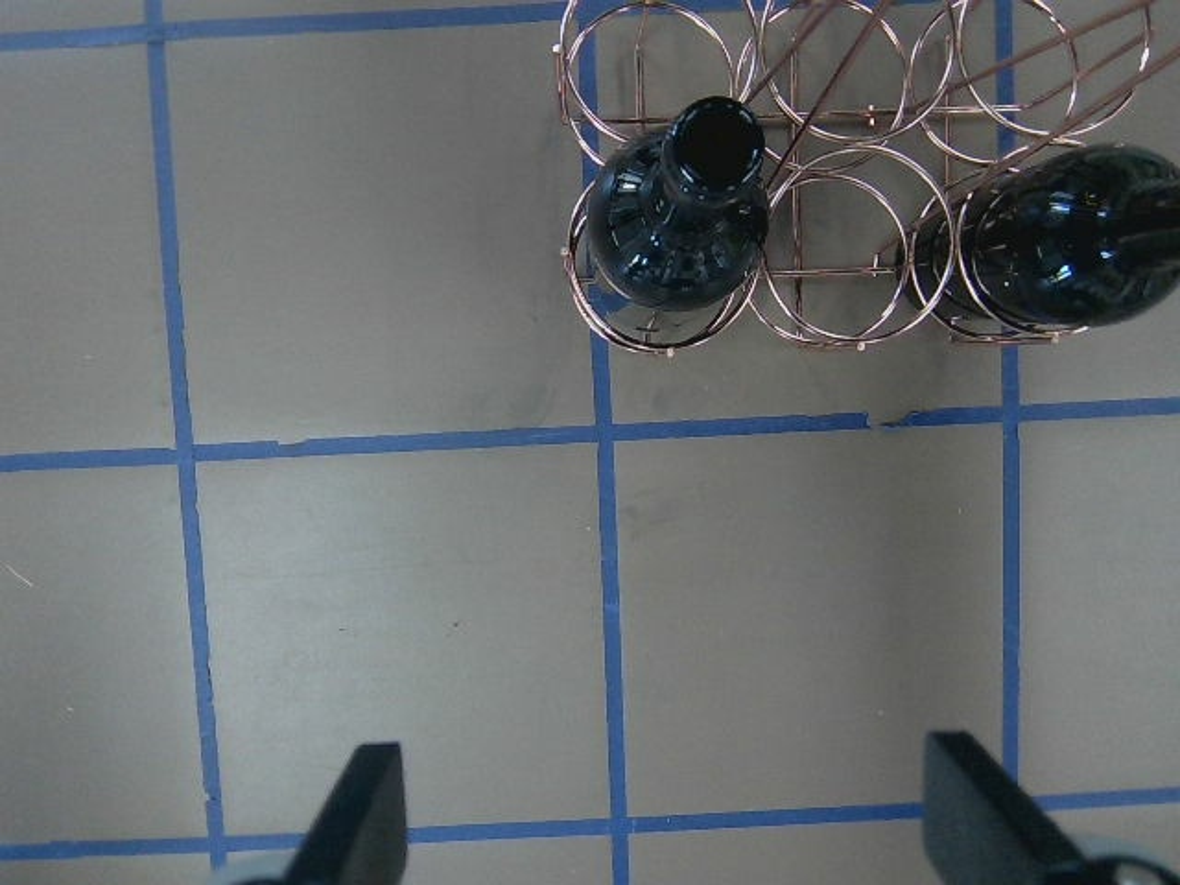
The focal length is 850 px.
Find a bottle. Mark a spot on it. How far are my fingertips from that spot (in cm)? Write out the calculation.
Where the fingertips would meet: pixel (658, 757), depth ≈ 16.0 cm
Bottle: pixel (657, 222), depth ≈ 30.3 cm
Forward = object depth - fingertip depth = 30.3 - 16.0 = 14.3 cm
Right of the fingertips ≈ 0.9 cm
Down from the fingertips ≈ -13.6 cm
Straight-line distance = sqrt(forward^2 + right^2 + down^2) = sqrt(14.3^2 + 0.9^2 + (-13.6)^2) = 19.8 cm
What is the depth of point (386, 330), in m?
0.491
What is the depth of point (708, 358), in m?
0.494
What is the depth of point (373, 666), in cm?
50.8
